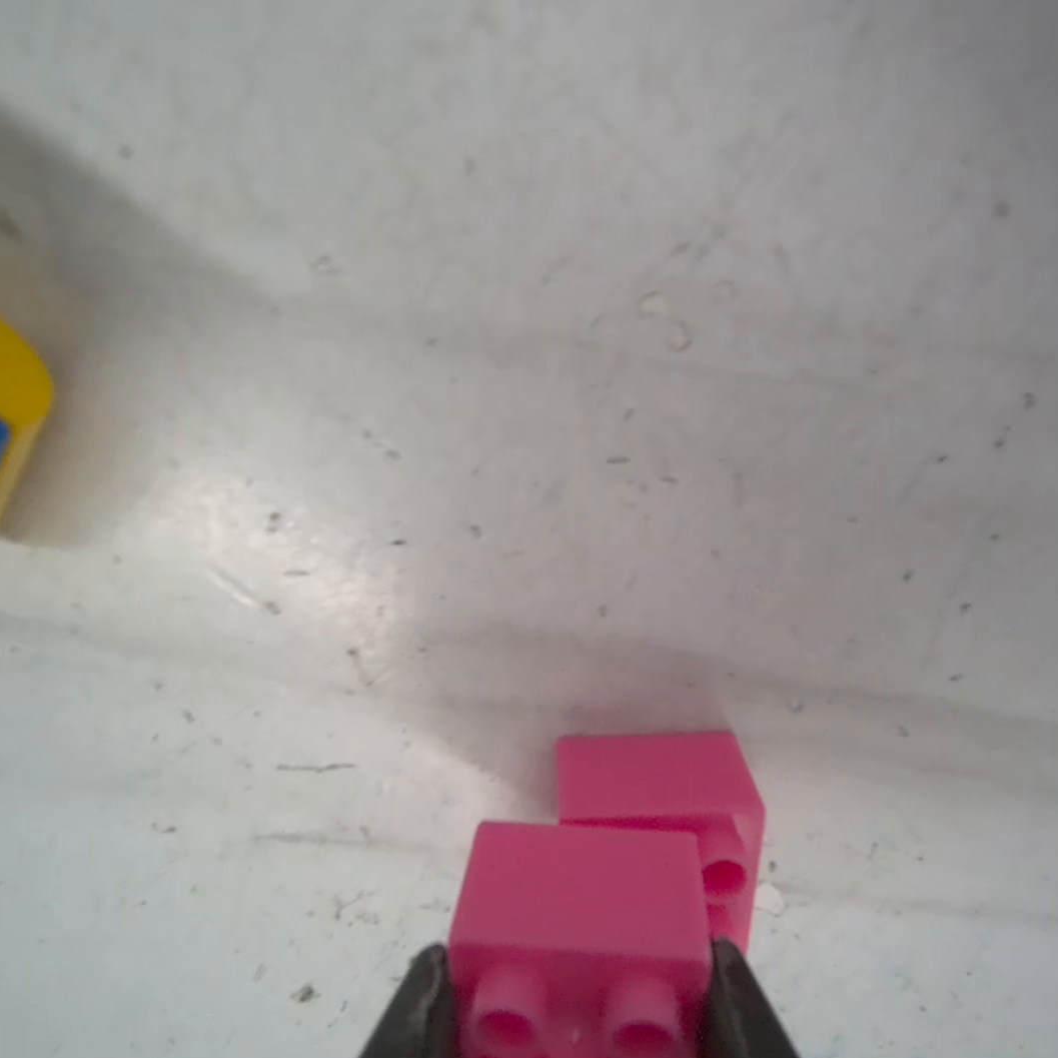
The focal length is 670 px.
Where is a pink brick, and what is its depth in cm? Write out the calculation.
Location: (577, 944)
Edge pixels: (452, 978), (705, 994)
Span in the image = √((705 - 452)² + (994 - 978)²) = 254 px
Physical span ≈ 2.9 cm
Distance = focal length · physical span / span in the image = 670 · 2.9 / 254 = 7.6 cm
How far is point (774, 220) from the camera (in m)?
0.087
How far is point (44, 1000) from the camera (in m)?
0.132
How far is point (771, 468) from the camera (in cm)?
10.0
